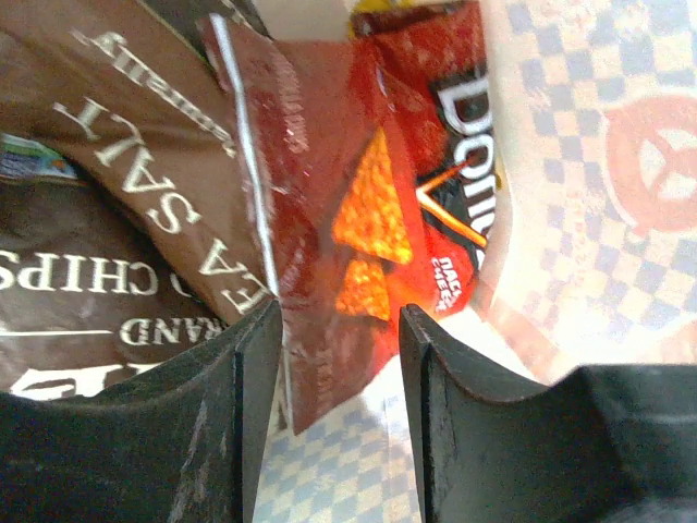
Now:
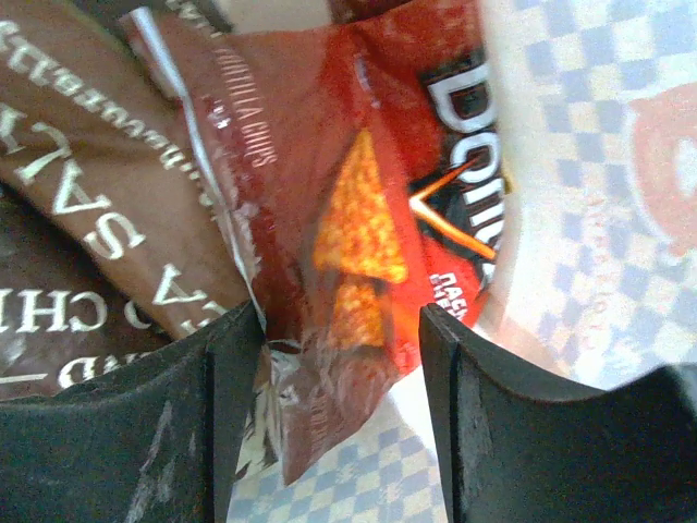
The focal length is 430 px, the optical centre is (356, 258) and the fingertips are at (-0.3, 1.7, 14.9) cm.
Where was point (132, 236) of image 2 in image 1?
[189, 214]
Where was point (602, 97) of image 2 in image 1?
[582, 107]
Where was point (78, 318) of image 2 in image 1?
[136, 284]
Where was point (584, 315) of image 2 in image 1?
[564, 289]
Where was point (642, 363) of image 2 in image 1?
[610, 323]
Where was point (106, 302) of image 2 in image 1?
[155, 273]
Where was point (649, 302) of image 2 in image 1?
[617, 275]
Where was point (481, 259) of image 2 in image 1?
[475, 247]
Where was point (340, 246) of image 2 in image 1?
[355, 227]
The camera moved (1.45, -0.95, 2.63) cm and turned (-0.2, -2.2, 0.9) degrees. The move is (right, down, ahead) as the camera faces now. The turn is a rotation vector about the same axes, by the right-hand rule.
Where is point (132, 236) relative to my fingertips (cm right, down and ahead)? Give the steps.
Same point in image 1: (189, 214)
Lens distortion: small
Corrected for the turn = (189, 214) rotated by (0.2, 2.2, -0.9) degrees = (207, 216)
Parallax in x = 207 - 132 = 75 px
Pixels from centre = 207 - 356 = -149 px
Depth = (focal length * move right - pixels from centre * move ahead) / parallax = (430 * 1.45 - (-149) * 2.63) / 75 = (623.5 - (-391.87)) / 75 = 1015.37 / 75 = 13.5 cm
Right of the camera = (x - centre x) * depth / focal length = (132 - 356) * 13.5 / 430 = -7.0 cm
Down from the camera = (y - centre y) * depth / focal length = (236 - 258) * 13.5 / 430 = -0.7 cm
From the fingertips = (right, down, depth) - fingertips = (-7.0, -0.7, 13.5) - (-0.3, 1.7, 14.9) = (-6.7, -2.4, -1.4) cm
Between the fingers? no
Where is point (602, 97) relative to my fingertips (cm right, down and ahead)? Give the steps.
Same point in image 1: (582, 107)
Lens distortion: small
Corrected for the turn = (582, 107) rotated by (0.2, 2.2, -0.9) degrees = (601, 98)
Parallax in x = 601 - 602 = -1 px, too small to triangulate
Estimated depth: about 14.2 cm
Right of the camera = (x - centre x) * depth / focal length = (602 - 356) * 14.2 / 430 = 8.1 cm
Down from the camera = (y - centre y) * depth / focal length = (97 - 258) * 14.2 / 430 = -5.3 cm
From the fingertips = (right, down, depth) - fingertips = (8.1, -5.3, 14.2) - (-0.3, 1.7, 14.9) = (8.4, -7.0, -0.7) cm
Between the fingers? no
